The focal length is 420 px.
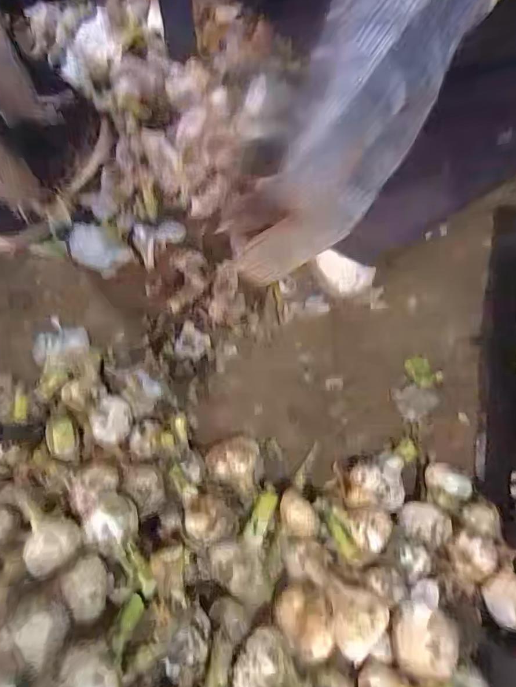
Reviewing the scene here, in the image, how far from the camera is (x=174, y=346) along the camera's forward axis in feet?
1.83

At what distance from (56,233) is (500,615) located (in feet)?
2.18

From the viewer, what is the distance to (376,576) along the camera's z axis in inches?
16.73

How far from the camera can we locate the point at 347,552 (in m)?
0.45

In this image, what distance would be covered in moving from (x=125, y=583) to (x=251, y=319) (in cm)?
33.6

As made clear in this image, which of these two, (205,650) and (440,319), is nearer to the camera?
(205,650)

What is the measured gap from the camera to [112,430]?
475 millimetres

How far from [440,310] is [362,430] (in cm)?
21.0

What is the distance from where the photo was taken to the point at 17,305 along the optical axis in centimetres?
56.0

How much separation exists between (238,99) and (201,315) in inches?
11.66

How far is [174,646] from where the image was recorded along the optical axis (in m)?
0.36

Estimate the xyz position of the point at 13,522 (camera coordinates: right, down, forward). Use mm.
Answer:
(-240, 176, 403)

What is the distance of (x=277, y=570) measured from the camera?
18.19 inches

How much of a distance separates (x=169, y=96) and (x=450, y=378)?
53.0cm

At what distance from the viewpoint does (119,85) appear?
54.5 cm

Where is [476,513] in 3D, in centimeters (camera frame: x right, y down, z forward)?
(25.2, 19.6, 50.1)

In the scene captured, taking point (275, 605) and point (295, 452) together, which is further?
point (295, 452)

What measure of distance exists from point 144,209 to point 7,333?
0.815 feet

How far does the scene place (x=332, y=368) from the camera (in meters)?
0.57

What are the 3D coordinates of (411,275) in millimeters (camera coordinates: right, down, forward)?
(219, -97, 620)

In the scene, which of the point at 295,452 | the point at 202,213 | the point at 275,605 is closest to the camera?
the point at 275,605

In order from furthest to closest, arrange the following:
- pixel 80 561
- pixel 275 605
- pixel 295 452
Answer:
pixel 295 452 → pixel 275 605 → pixel 80 561
